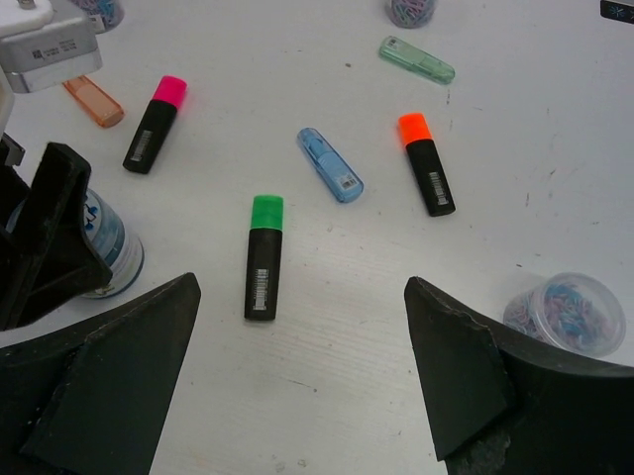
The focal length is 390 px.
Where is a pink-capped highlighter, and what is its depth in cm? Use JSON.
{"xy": [156, 123], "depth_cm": 35.7}
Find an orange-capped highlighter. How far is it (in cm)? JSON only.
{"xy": [426, 163], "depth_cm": 35.1}
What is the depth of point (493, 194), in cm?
35.8
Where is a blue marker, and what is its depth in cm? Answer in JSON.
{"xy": [330, 164], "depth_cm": 34.8}
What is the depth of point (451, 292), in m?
0.318
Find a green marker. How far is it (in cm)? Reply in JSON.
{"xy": [416, 59], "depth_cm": 40.7}
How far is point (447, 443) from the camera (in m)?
0.105
